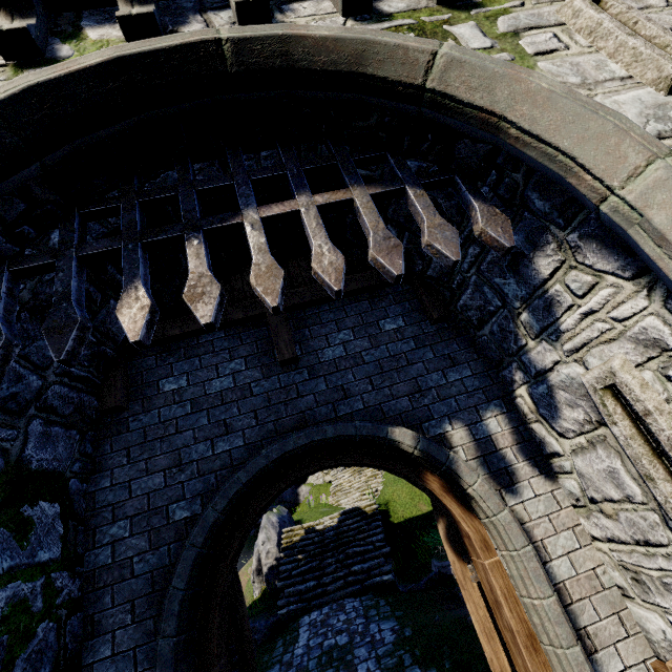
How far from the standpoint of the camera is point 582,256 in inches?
107

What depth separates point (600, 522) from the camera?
331 centimetres

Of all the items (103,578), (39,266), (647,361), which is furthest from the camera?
(103,578)

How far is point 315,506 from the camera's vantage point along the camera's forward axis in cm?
1825

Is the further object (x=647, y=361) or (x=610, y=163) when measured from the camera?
(x=647, y=361)

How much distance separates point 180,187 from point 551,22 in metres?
3.91

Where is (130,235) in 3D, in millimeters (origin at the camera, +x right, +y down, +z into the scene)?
(-1703, -832, 2787)

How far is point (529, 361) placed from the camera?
369 cm

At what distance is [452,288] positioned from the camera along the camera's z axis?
4.34 m

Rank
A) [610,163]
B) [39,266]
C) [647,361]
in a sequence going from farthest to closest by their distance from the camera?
[39,266], [647,361], [610,163]

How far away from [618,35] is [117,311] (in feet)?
15.6

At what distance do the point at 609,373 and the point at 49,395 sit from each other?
5.03 m

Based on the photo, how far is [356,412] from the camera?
161 inches

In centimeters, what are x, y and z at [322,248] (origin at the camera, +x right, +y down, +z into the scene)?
(-11, -72, 274)

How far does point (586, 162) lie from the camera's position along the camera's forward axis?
7.23 feet

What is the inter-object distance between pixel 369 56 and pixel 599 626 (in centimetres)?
545

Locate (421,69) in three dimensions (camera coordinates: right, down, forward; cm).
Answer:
(66, -204, 258)

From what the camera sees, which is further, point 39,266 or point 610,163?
point 39,266

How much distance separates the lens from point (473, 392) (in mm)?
4203

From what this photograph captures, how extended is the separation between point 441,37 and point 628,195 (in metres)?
2.33

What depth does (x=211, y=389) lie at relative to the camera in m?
4.20

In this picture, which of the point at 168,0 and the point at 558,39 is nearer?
the point at 558,39

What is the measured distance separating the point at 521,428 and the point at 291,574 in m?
10.6
